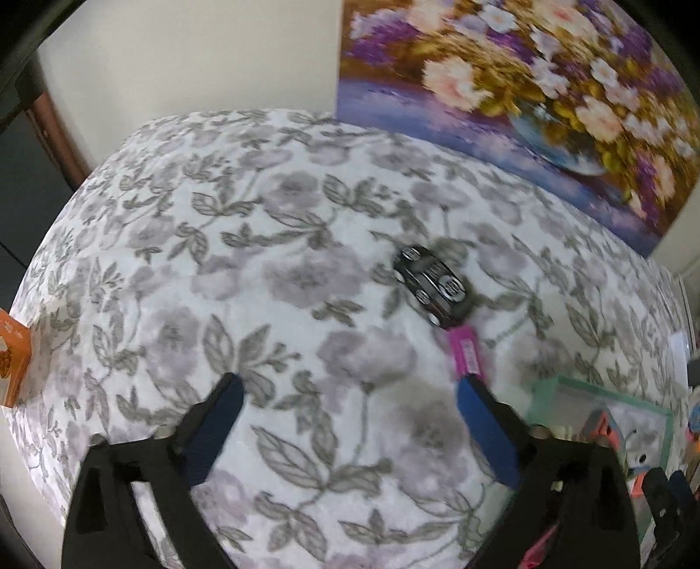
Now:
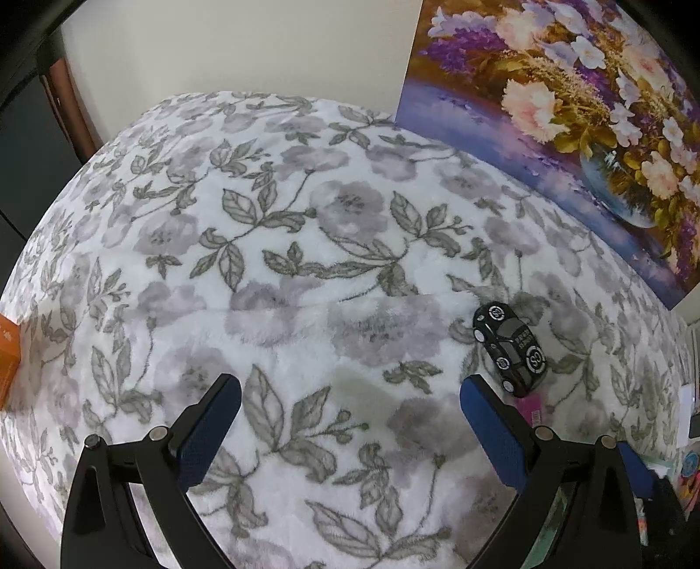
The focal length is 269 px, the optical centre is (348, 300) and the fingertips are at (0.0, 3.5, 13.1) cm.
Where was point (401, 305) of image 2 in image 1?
[324, 256]
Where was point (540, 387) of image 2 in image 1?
[472, 320]
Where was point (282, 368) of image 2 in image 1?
[233, 315]
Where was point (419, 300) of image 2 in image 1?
[340, 251]
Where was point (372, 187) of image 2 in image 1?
[308, 173]
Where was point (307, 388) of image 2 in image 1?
[251, 328]
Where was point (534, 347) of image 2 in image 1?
[449, 277]
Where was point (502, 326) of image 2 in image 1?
[417, 264]
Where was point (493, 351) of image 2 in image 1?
[412, 287]
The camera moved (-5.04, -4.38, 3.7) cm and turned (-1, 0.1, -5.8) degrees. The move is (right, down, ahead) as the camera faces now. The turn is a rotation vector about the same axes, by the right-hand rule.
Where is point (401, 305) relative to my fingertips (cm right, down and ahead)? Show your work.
In image 1: (324, 256)
Lens distortion: small
Corrected for the turn = (324, 256) rotated by (1, -0.1, 5.8) degrees = (328, 249)
Parallax in x = 328 - 401 = -73 px
Pixels from centre = 328 - 348 = -20 px
Depth = (focal length * move right - pixels from centre * move ahead) / parallax = (269 * (-5.04) - (-20) * 3.7) / (-73) = (-1355.76 - (-74)) / (-73) = -1281.76 / (-73) = 17.6 cm
Right of the camera = (x - centre x) * depth / focal length = (401 - 348) * 17.6 / 269 = 3.5 cm
Down from the camera = (y - centre y) * depth / focal length = (305 - 300) * 17.6 / 269 = 0.3 cm
From the fingertips = (right, down, depth) - fingertips = (3.5, 0.3, 17.6) - (0.0, 3.5, 13.1) = (3.5, -3.2, 4.5) cm
Between the fingers? no
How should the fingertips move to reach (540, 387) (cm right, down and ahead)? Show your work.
In image 1: (472, 320)
Lens distortion: too large to triangulate
Estimated depth: about 16.2 cm
Right of the camera: about 14.9 cm
Down from the camera: about 6.7 cm
From the fingertips = (right, down, depth) - fingertips = (14.9, 6.7, 16.2) - (0.0, 3.5, 13.1) = (14.9, 3.2, 3.1) cm
Between the fingers? no
